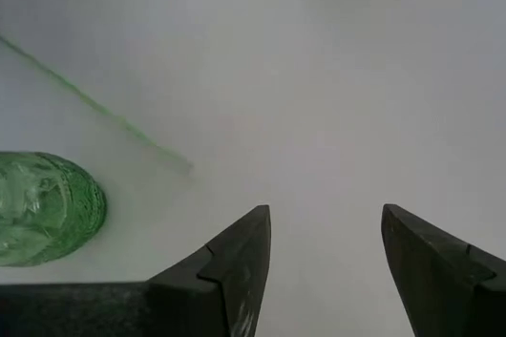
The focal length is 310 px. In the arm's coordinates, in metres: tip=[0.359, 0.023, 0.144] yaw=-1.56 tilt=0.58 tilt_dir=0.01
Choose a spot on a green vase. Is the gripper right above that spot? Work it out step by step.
Green vase: pixel (47, 198)
Going straight down, the gripper lands at: (311, 228)
Gap right in the image ≈ -0.158 m
Gap up in the image ≈ 0.015 m
Image right, in the arm's axes = (cos(yaw), sin(yaw)) = (cos(-1.56), sin(-1.56)) = (0.011, -1.000)
Image up, in the arm's axes = (-sin(yaw), cos(yaw)) = (1.000, 0.011)
Move = gap right × image right + gap up × image up = -0.158 × (0.011, -1.000) + 0.015 × (1.000, 0.011) = (0.013, 0.158) m
Goal = tip + move = (0.359, 0.023) + (0.013, 0.158) = (0.372, 0.181) m
Distance to move = √(0.013² + 0.158²) = 0.159 m
Lined up (within 0.02 m)? 0.159 ≥ 0.02, so no
